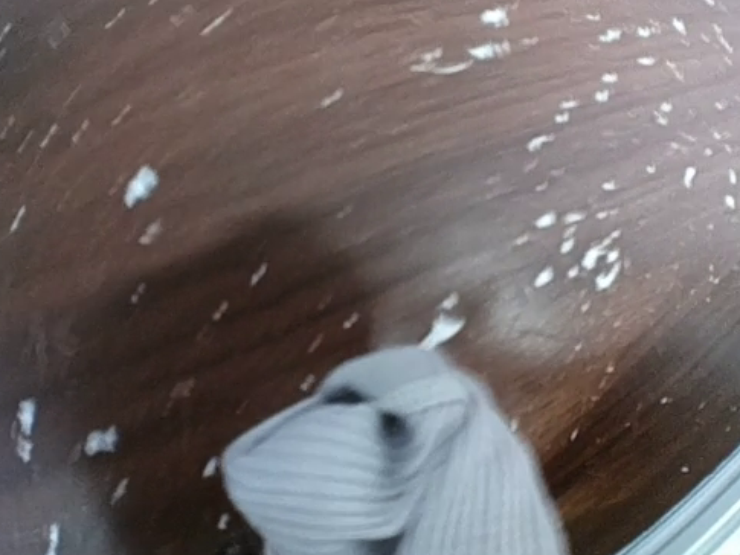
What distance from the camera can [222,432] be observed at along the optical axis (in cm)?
9.5

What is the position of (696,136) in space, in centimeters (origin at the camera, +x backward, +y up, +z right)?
(-12.8, 4.3, 9.7)

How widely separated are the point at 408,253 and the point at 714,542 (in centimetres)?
19.1

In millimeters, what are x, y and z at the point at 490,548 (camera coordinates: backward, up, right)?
(-69, -41, 18)

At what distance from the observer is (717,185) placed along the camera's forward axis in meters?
0.133

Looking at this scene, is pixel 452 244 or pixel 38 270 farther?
pixel 452 244

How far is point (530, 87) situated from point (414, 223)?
0.140 ft

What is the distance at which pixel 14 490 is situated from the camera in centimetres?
8.2

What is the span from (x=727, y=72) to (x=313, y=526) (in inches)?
6.87

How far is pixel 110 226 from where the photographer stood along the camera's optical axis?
0.278ft

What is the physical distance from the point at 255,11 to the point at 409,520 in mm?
94

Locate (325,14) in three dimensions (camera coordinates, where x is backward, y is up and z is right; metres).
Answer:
(-0.092, 0.052, -0.009)

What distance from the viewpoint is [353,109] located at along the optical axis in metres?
0.096

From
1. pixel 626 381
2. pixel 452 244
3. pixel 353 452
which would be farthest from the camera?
pixel 626 381

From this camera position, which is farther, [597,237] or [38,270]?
[597,237]

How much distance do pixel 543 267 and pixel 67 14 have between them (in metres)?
0.114

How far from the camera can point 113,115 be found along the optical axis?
0.270 ft

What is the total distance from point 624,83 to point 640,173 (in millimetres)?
24

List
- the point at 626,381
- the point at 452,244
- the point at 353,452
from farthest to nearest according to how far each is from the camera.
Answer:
the point at 626,381 > the point at 452,244 > the point at 353,452

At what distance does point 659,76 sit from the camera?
12.1 cm

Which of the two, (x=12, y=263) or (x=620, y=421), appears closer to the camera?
(x=12, y=263)

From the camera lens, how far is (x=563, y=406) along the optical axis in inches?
4.79

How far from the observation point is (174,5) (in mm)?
83
